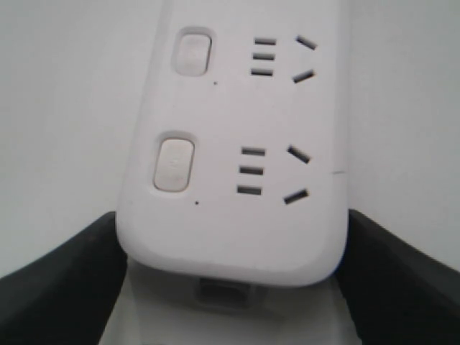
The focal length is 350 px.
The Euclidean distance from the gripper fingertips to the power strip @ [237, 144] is 1.6 in.
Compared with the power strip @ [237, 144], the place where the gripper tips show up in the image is lower.
